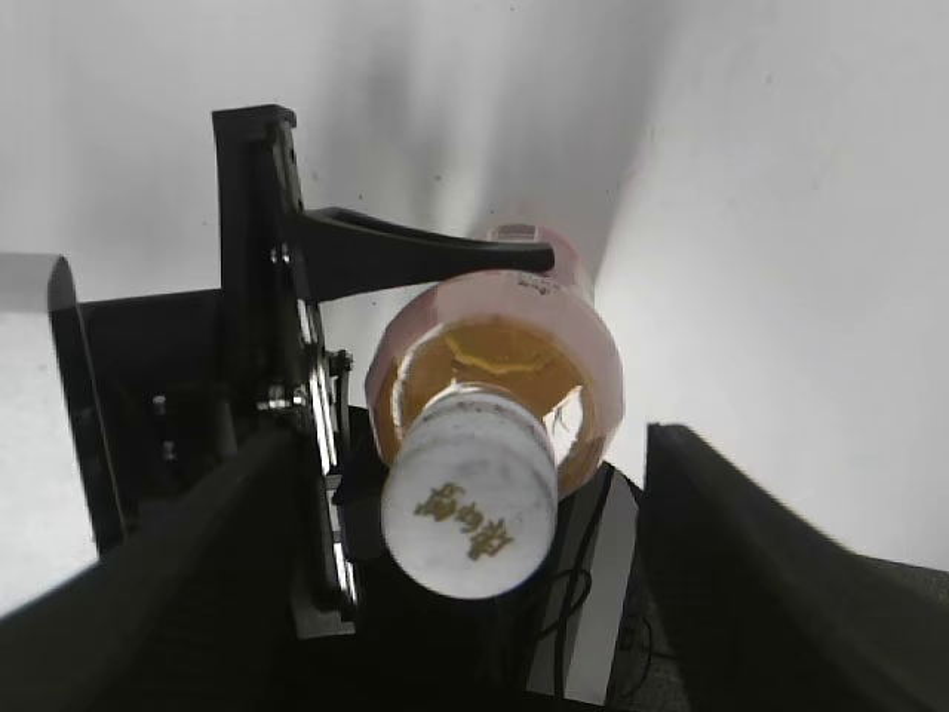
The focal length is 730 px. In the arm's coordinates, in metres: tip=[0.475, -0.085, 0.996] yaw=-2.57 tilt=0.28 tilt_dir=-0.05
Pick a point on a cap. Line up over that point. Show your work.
Cap: pixel (470, 509)
Going straight down, the gripper lands at: (471, 480)
Error right in the image ≈ 0.000 m
Error up in the image ≈ -0.005 m
Image right, in the arm's axes = (cos(yaw), sin(yaw)) = (cos(-2.57), sin(-2.57)) = (-0.841, -0.541)
Image up, in the arm's axes = (-sin(yaw), cos(yaw)) = (0.541, -0.841)
Move = error right × image right + error up × image up = 0.000 × (-0.841, -0.541) + (-0.005) × (0.541, -0.841) = (-0.003, 0.004) m
Target = tip + move = (0.475, -0.085) + (-0.003, 0.004) = (0.472, -0.081) m
Distance to move = √((-0.003)² + 0.004²) = 0.005 m
Lined up already (within 0.02 m)? 0.005 < 0.02, so yes
